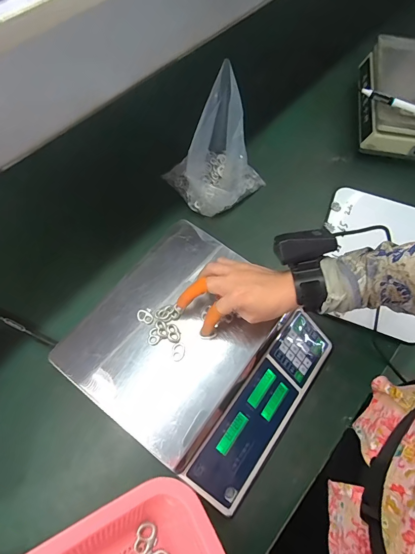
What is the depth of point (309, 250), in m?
0.40
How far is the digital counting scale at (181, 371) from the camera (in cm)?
49.5
